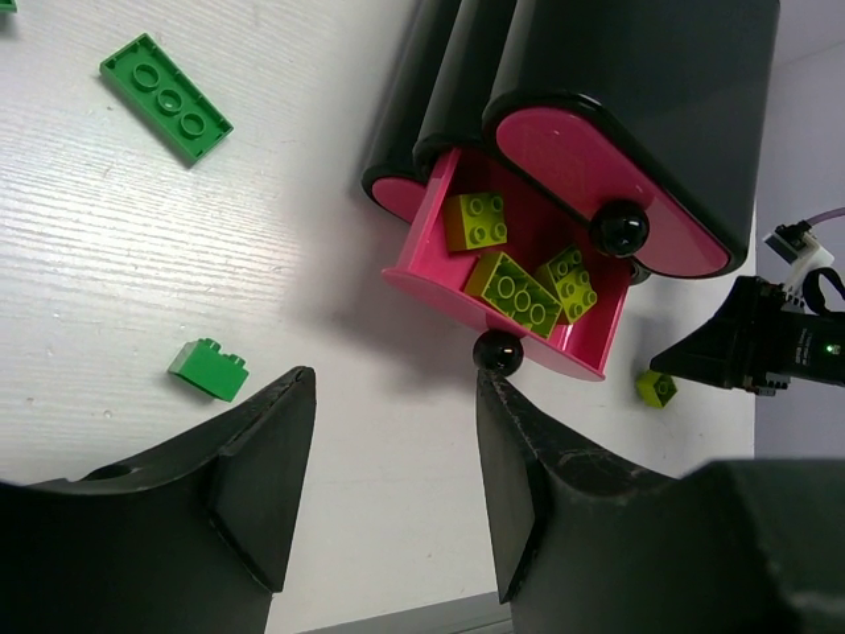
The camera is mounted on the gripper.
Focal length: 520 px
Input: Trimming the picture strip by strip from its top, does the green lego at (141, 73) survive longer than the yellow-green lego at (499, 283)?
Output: No
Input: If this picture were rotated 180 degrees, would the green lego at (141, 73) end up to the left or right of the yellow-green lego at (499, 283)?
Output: Right
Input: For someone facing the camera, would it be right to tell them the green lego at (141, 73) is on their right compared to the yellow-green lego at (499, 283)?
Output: Yes
